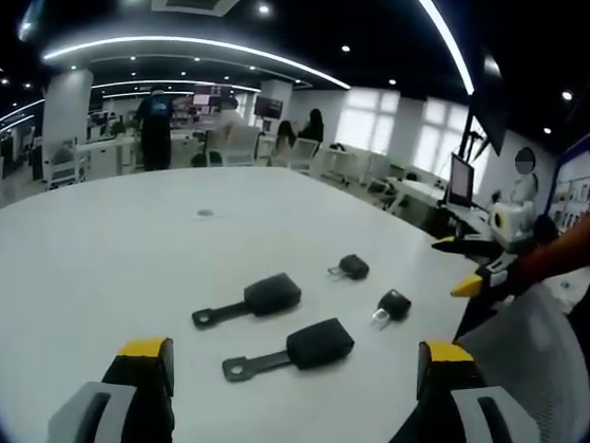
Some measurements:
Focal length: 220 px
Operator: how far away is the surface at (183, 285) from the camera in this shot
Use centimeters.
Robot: 31
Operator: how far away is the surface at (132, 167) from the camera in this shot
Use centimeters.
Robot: 229
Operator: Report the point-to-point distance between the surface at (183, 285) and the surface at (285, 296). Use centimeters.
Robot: 16
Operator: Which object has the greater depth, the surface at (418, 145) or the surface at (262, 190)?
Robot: surface at (418, 145)
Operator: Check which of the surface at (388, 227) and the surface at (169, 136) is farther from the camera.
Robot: surface at (169, 136)
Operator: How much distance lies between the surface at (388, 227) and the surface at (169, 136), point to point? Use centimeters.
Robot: 258
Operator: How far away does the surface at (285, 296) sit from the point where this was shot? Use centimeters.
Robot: 31
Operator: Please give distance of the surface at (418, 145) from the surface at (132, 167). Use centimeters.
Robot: 555
